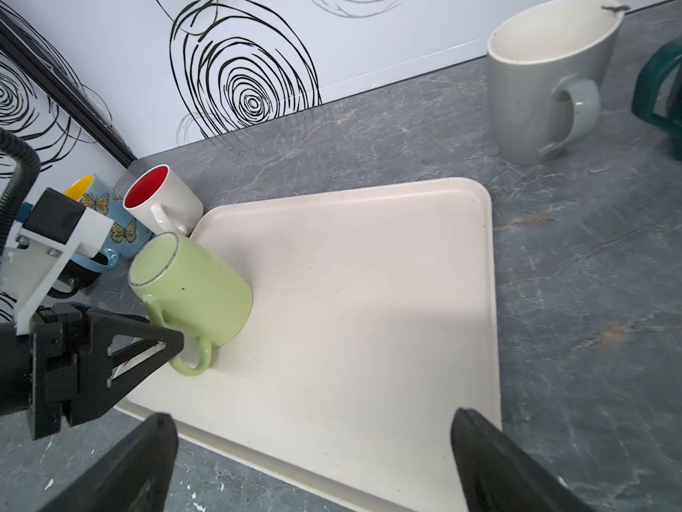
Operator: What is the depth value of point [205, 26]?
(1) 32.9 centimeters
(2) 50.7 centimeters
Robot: (2)
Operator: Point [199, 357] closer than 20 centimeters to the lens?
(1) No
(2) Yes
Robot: (1)
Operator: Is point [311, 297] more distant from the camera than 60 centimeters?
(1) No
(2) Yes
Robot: (1)
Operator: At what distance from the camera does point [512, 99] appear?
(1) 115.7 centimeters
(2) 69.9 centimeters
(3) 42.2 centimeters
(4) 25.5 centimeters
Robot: (4)
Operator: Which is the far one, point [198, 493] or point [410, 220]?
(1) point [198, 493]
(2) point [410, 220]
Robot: (2)
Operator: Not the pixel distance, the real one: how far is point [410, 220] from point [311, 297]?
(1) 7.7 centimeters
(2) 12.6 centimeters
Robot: (2)
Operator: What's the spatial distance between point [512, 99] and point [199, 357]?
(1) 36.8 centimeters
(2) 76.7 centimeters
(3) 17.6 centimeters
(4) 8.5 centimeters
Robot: (1)
